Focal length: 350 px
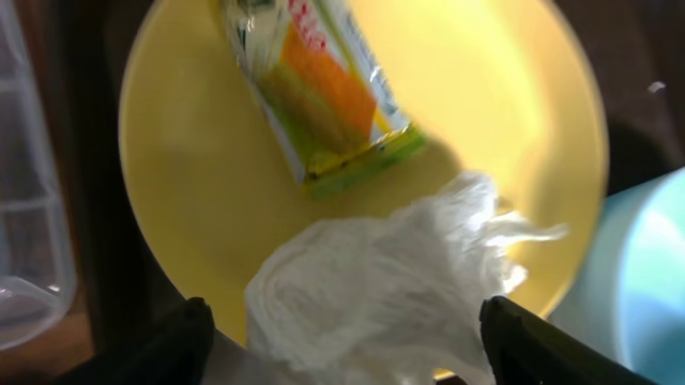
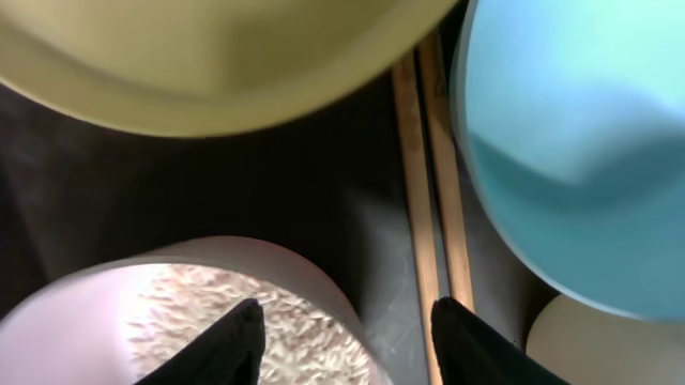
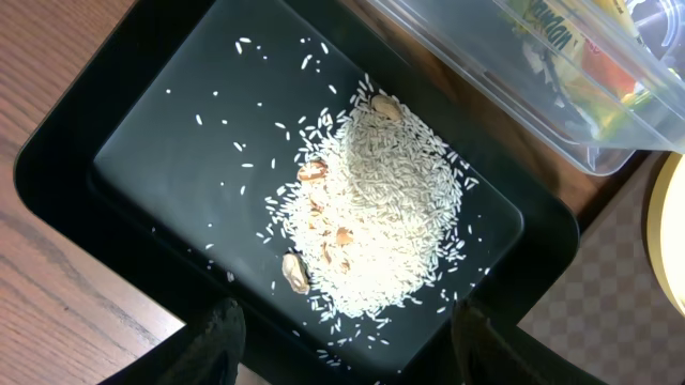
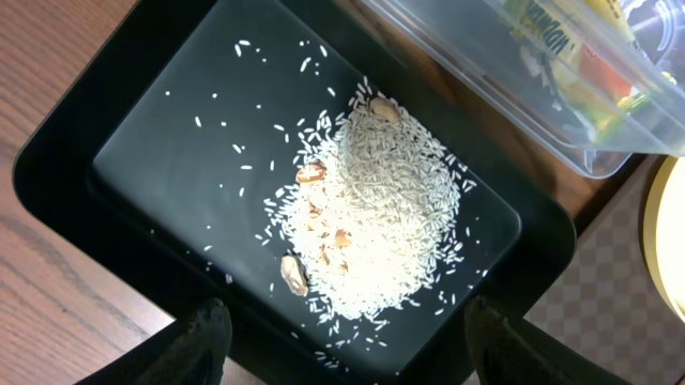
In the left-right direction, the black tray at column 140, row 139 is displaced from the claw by 128 millimeters to the left.
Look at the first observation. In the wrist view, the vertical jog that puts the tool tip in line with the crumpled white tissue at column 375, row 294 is 7 millimeters up.
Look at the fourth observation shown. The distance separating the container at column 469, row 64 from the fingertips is 185 millimeters.
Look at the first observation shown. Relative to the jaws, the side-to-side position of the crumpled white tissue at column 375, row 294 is 9 millimeters to the right.
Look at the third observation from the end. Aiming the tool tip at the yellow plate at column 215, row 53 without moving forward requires 39 millimeters to the left and 64 millimeters up.
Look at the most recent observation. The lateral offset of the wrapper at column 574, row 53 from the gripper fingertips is 108 millimeters to the right.
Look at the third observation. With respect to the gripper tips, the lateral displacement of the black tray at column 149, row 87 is 120 millimeters to the left.
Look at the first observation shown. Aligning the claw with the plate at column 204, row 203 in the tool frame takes 52 millimeters to the left and 11 millimeters up.
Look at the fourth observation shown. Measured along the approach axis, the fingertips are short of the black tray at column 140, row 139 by 138 millimeters.
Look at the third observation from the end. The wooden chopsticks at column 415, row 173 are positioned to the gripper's right.
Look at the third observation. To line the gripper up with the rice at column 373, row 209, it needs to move 19 millimeters to the right.
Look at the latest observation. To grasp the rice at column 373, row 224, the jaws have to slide right.
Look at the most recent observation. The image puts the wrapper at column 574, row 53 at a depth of 162 millimeters.
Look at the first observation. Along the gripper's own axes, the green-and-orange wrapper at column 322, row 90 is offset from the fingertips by 8 millimeters to the left, 50 millimeters up and 61 millimeters forward.
